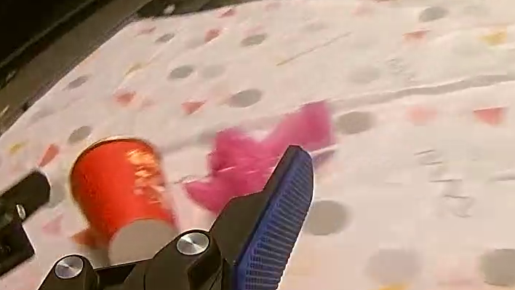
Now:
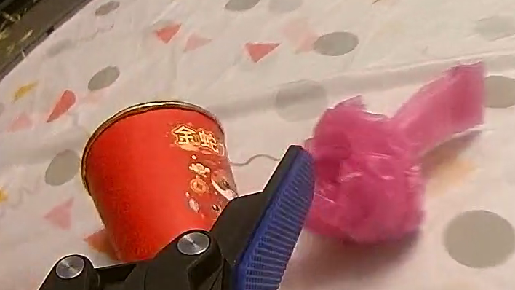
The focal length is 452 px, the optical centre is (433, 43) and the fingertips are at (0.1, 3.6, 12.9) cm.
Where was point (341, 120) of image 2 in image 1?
[226, 141]
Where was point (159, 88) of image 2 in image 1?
[122, 137]
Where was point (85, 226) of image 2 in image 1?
[74, 232]
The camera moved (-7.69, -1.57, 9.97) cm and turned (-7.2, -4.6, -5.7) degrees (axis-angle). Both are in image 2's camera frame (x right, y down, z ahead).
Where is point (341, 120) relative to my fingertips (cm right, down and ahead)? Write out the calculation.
In image 1: (226, 141)
Lens distortion: too large to triangulate
Estimated depth ≈ 17.9 cm
Right of the camera = (x - centre x) × depth / focal length = (341 - 433) × 17.9 / 452 = -3.6 cm
Down from the camera = (y - centre y) × depth / focal length = (120 - 43) × 17.9 / 452 = 3.0 cm
Offset = (right, down, depth) - fingertips = (-3.6, 3.0, 17.9) - (0.1, 3.6, 12.9) = (-3.7, -0.6, 5.0) cm
If I closed now, would that point be between the fingertips? no
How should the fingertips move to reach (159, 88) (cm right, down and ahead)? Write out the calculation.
In image 1: (122, 137)
Lens distortion: too large to triangulate
Estimated depth ≈ 27.7 cm
Right of the camera ≈ -19.5 cm
Down from the camera ≈ 3.2 cm
Offset = (right, down, depth) - fingertips = (-19.5, 3.2, 27.7) - (0.1, 3.6, 12.9) = (-19.6, -0.4, 14.8) cm
If I closed now, would that point be between the fingertips? no
